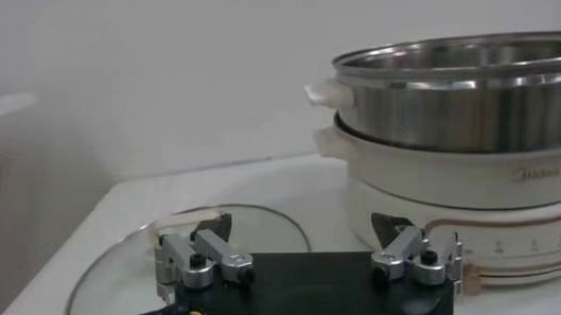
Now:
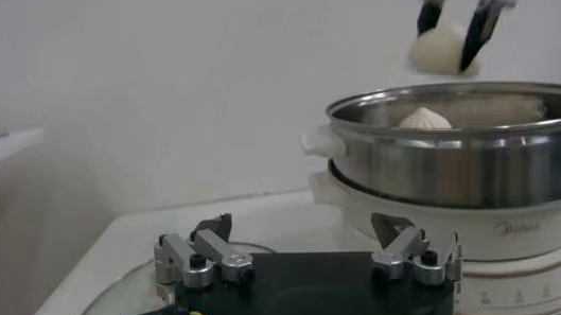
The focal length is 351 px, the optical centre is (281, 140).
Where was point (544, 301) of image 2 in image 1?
[559, 250]
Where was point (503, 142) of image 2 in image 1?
[521, 81]
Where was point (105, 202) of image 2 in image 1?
[105, 169]
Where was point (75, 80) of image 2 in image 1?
[68, 42]
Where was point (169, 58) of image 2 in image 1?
[164, 19]
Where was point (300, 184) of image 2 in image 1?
[305, 147]
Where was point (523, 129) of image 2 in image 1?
[543, 66]
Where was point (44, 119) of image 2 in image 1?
[37, 84]
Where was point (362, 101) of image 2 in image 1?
[369, 56]
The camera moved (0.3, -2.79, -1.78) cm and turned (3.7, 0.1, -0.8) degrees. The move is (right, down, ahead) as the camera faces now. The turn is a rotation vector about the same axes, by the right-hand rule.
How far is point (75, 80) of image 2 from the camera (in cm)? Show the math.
In image 1: (68, 42)
Lens distortion: small
Corrected for the turn = (68, 42) rotated by (-3.7, -0.1, 0.8) degrees = (72, 63)
Parallax in y = 63 − 80 = -17 px
Pixels from centre = 63 − 140 = -77 px
Depth = (focal length × move down − pixels from centre × move ahead) / parallax = (351 × (-2.79) − (-77) × (-1.78)) / (-17) = (-979.29 − 137.06) / (-17) = -1116.35 / (-17) = 65.7 cm
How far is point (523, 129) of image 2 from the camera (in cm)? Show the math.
In image 1: (543, 66)
Lens distortion: small
Corrected for the turn = (543, 66) rotated by (-3.7, -0.1, 0.8) degrees = (540, 93)
Parallax in y = 93 − 129 = -36 px
Pixels from centre = 93 − 140 = -47 px
Depth = (focal length × move down − pixels from centre × move ahead) / parallax = (351 × (-2.79) − (-47) × (-1.78)) / (-36) = (-979.29 − 83.66) / (-36) = -1062.95 / (-36) = 29.5 cm
